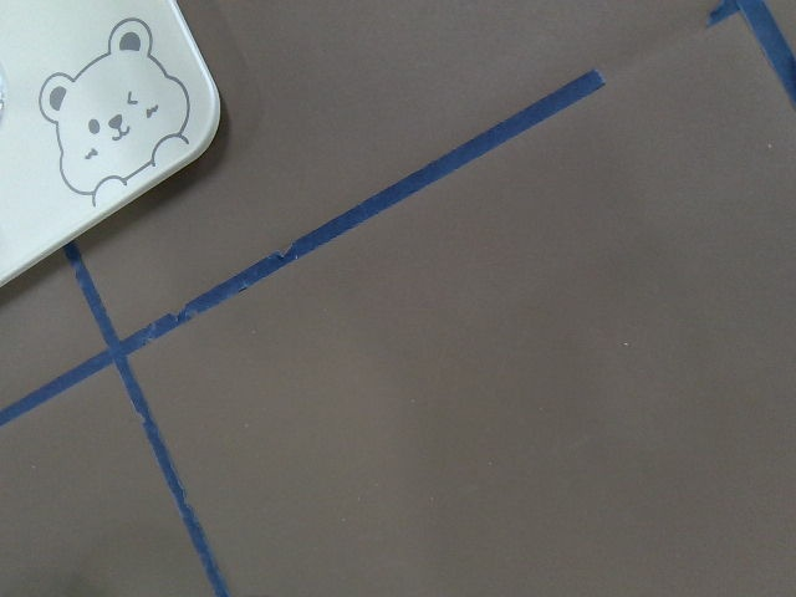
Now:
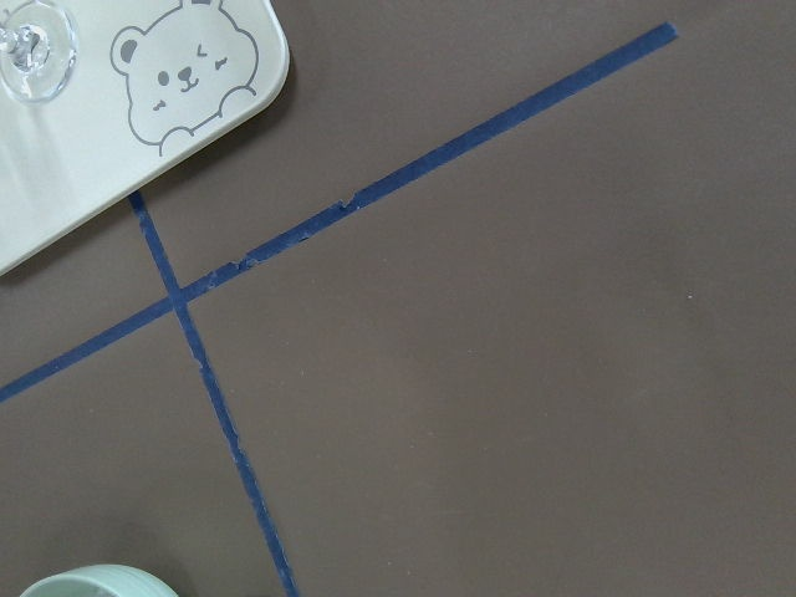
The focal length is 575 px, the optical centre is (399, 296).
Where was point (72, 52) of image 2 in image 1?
[2, 99]
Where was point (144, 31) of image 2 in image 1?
[73, 78]
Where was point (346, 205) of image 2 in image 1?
[284, 255]
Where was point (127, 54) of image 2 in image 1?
[56, 101]
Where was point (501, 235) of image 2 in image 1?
[440, 284]
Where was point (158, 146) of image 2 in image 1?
[91, 195]
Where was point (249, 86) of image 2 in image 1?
[181, 134]
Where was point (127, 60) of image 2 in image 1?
[56, 107]
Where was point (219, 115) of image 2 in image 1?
[152, 163]
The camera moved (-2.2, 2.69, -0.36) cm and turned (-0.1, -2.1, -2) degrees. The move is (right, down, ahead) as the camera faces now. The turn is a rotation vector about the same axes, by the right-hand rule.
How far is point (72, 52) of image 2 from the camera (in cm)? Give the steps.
Match in image 1: (2, 99)
Lens distortion: small
Without the rotation = (2, 99) rotated by (0.1, 2.1, 2) degrees = (39, 90)
Shift in y = 90 - 52 = 38 px
Pixels from centre = 90 - 296 = -206 px
Depth = (focal length * move down - pixels from centre * move ahead) / shift = (575 * 2.69 - (-206) * (-0.36)) / 38 = (1546.75 - 74.16) / 38 = 1472.59 / 38 = 38.8 cm
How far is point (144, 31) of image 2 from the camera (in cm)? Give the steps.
Match in image 1: (73, 78)
Lens distortion: small
Without the rotation = (73, 78) rotated by (0.1, 2.1, 2) degrees = (108, 70)
Shift in y = 70 - 31 = 39 px
Pixels from centre = 70 - 296 = -226 px
Depth = (focal length * move down - pixels from centre * move ahead) / shift = (575 * 2.69 - (-226) * (-0.36)) / 39 = (1546.75 - 81.36) / 39 = 1465.39 / 39 = 37.6 cm
